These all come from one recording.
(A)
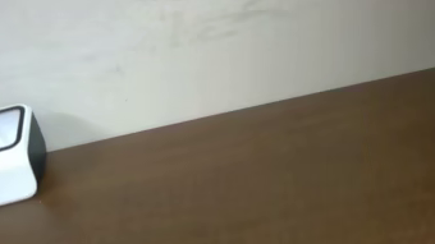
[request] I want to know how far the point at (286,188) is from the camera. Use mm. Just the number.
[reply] 430
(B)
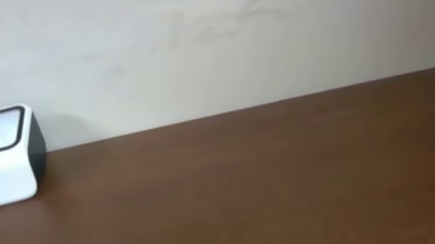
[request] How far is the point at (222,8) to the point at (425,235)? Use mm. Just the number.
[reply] 386
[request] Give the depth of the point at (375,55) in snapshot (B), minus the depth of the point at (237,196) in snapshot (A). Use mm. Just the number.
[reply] 203
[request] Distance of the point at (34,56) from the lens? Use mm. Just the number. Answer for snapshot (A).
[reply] 580
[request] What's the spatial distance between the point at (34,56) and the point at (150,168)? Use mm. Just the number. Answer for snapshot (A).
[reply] 235
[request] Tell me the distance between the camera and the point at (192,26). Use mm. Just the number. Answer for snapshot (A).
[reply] 589
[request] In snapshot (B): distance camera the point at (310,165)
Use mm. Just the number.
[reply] 464
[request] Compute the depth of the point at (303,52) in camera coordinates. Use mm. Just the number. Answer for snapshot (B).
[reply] 622
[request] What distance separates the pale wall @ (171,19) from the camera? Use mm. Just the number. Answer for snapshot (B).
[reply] 583
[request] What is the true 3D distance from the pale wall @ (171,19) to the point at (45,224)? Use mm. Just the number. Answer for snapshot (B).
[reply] 316
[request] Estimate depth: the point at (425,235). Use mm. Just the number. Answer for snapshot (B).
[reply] 336
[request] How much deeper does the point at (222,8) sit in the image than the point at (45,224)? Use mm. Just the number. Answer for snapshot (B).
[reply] 135
